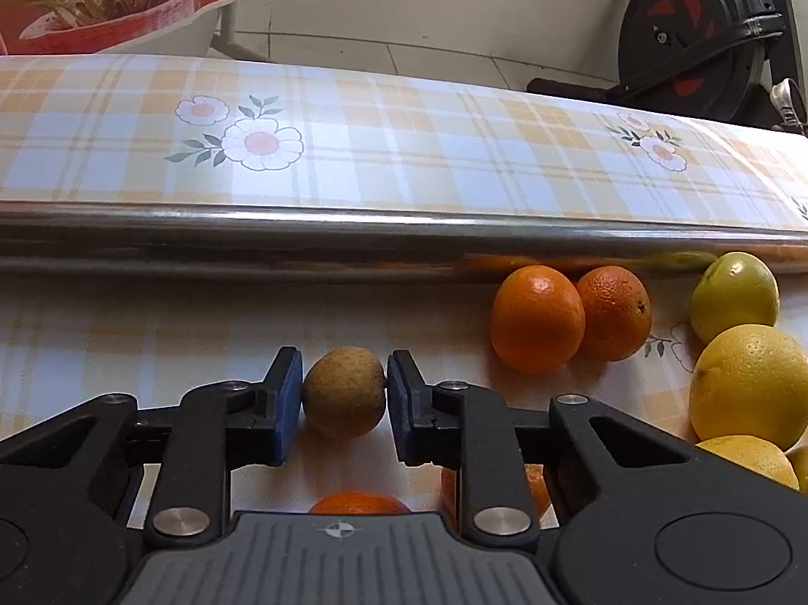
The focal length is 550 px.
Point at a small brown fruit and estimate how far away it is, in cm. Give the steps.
Pixel: (344, 402)
Opposite edges: (343, 346), (343, 440)
Size in pixels = 440 - 346 = 94 px
Actual size ≈ 2.6 cm
Distance from the camera = focal length × actual size / size in pixels = 550 × 2.6 / 94 = 15.2 cm
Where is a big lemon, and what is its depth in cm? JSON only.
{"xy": [753, 382], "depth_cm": 15.2}
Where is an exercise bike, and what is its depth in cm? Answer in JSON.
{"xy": [705, 20], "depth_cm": 93.9}
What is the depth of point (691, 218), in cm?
28.4
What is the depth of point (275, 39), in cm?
126.6
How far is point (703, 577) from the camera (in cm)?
4.2
